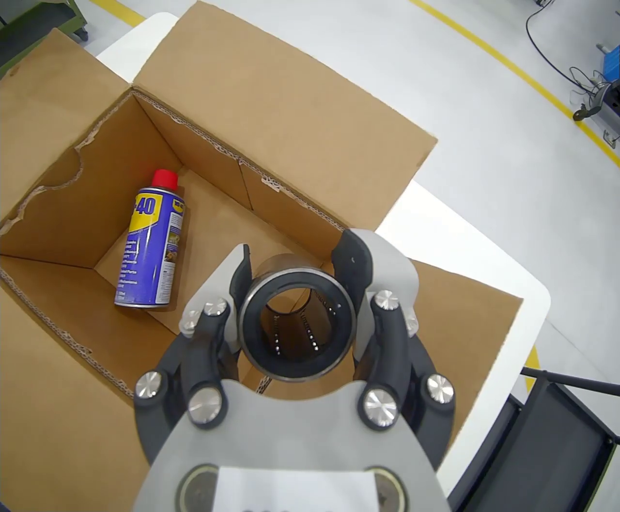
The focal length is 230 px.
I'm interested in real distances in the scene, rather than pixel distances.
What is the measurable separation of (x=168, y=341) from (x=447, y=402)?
0.34m

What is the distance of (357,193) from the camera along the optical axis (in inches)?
8.62

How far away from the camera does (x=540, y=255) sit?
1127 mm

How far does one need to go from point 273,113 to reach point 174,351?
22.5 cm

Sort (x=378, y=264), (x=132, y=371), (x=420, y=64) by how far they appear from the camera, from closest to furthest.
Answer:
(x=378, y=264), (x=132, y=371), (x=420, y=64)

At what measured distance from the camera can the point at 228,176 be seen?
0.30m

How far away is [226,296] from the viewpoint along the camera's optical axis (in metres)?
0.10

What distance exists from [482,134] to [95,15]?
239.2 centimetres

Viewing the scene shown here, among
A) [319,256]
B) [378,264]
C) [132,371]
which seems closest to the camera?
[378,264]

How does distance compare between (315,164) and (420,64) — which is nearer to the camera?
(315,164)

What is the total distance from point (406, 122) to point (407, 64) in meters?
1.61

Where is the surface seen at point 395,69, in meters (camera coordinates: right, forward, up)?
(0.583, 1.309, 1.080)

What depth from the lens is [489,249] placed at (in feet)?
1.32

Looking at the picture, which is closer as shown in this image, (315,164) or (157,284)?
(315,164)

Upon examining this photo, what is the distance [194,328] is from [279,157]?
0.19 m

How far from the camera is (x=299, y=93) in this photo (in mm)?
224

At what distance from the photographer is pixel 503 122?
129.8 cm

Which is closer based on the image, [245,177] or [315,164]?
[315,164]

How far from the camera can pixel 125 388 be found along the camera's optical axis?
0.19 m

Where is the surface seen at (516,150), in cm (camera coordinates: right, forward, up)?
(130.7, 126.3, 59.7)

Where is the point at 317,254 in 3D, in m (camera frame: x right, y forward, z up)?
(0.027, 0.357, -0.008)

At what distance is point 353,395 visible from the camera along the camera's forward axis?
0.199 ft

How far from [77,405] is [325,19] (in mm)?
1989
